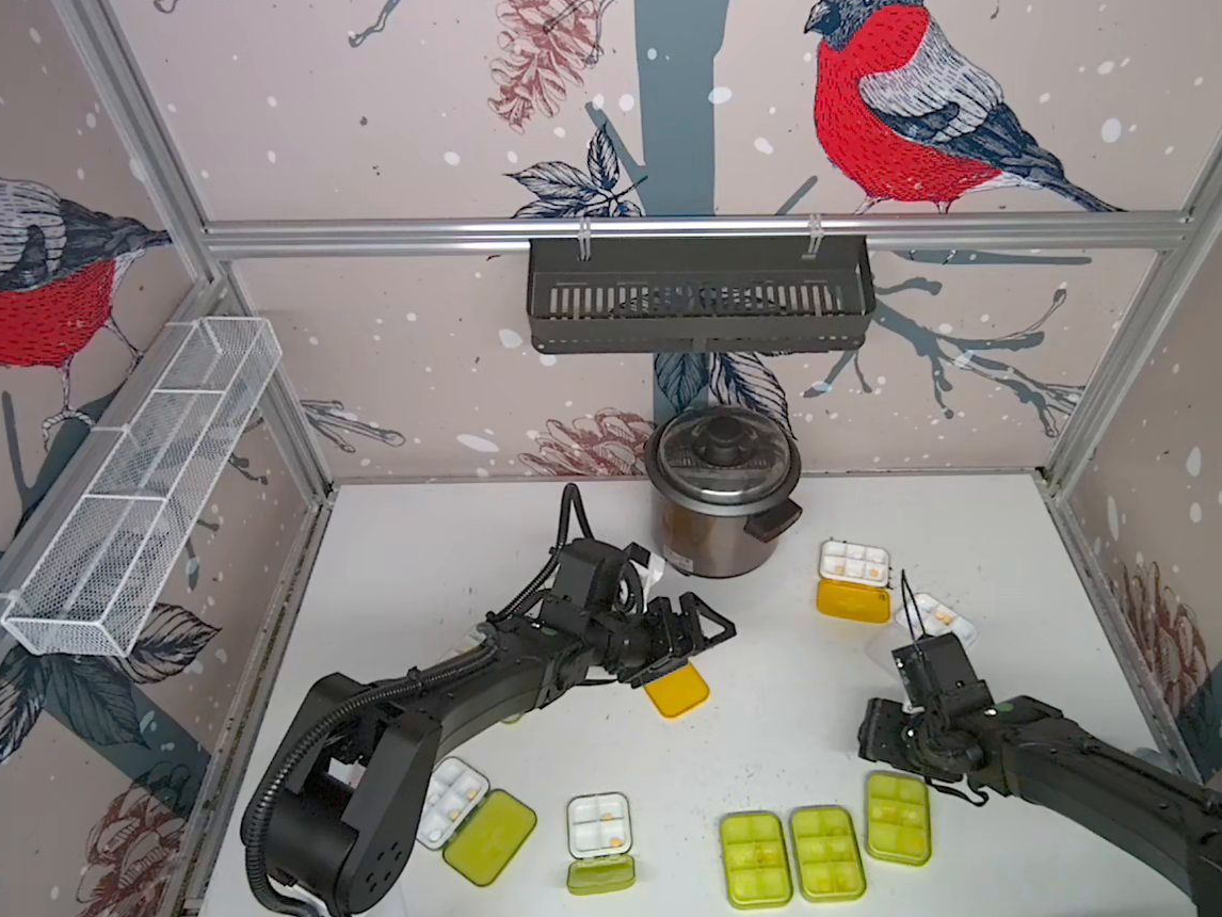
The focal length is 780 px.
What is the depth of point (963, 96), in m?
0.861
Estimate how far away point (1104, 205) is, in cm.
94.8
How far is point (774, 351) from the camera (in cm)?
111.7
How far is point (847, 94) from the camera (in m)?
0.861
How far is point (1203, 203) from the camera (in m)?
0.907
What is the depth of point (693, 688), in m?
1.005
